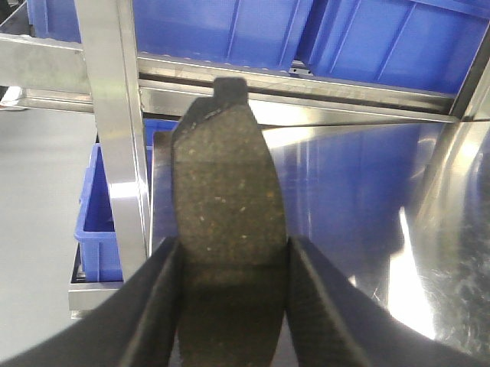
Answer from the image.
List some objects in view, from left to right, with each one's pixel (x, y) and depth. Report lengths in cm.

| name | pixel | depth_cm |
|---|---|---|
| blue plastic bin | [95, 232] | 77.3 |
| blue plastic bin | [267, 34] | 66.8 |
| blue plastic bin | [432, 45] | 69.3 |

